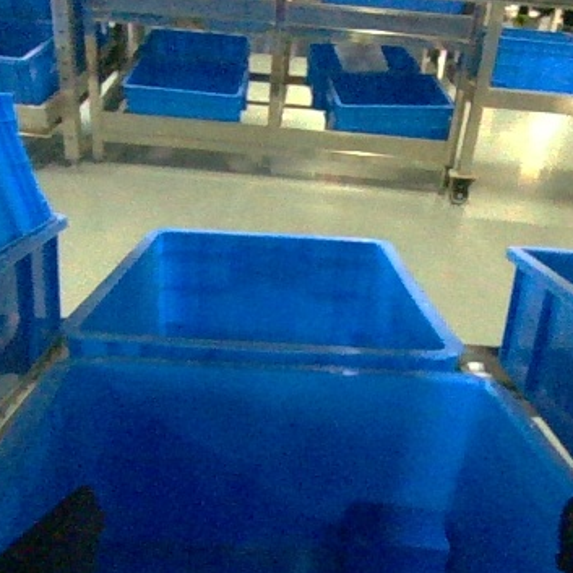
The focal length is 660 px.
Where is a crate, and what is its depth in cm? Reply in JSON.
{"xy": [195, 294], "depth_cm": 91.8}
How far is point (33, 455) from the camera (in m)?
0.376
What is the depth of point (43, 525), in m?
0.089
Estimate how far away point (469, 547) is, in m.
0.472
